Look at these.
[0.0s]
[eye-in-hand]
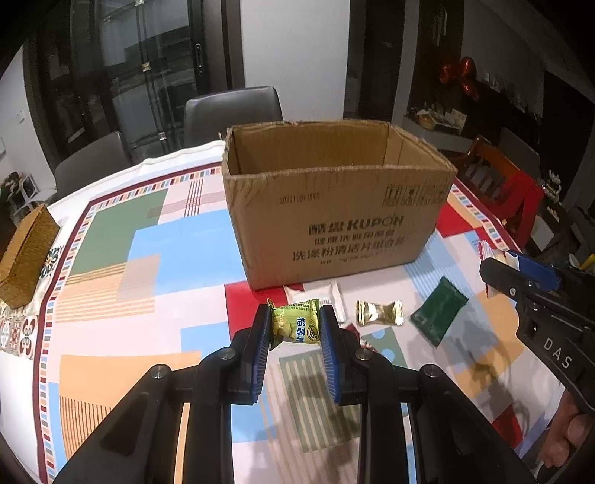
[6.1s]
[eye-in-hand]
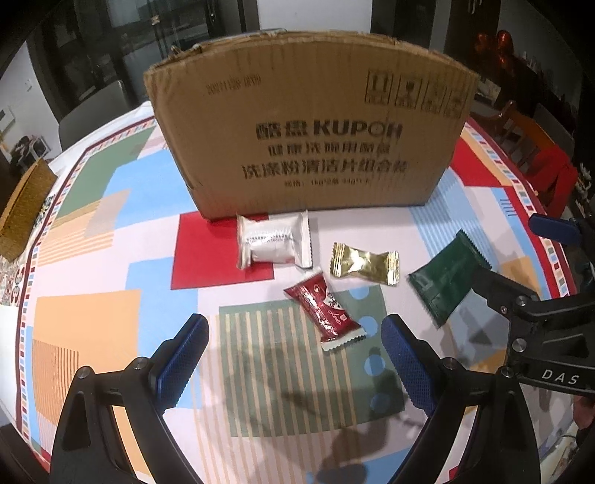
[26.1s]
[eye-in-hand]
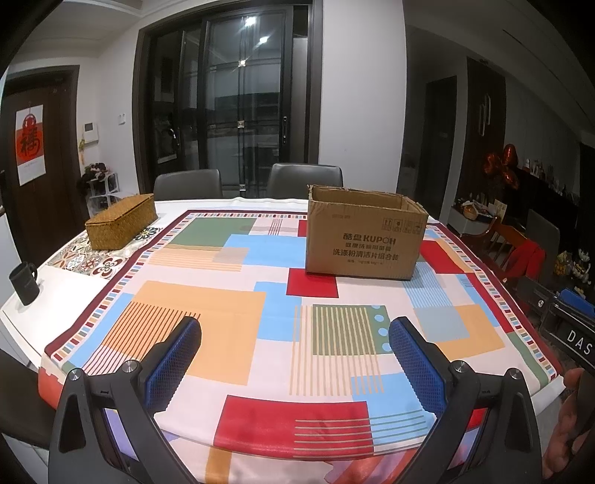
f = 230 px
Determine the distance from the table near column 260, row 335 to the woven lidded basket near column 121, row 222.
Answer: 54.5cm
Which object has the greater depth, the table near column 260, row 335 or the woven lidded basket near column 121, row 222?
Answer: The woven lidded basket
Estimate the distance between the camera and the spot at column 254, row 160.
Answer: 163.5cm
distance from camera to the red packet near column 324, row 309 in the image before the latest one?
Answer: 15.5cm
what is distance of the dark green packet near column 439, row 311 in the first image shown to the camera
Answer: 23.9cm
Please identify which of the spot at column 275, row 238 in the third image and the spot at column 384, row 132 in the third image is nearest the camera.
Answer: The spot at column 275, row 238 in the third image
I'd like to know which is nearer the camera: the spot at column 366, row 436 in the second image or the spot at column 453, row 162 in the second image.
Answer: The spot at column 366, row 436 in the second image
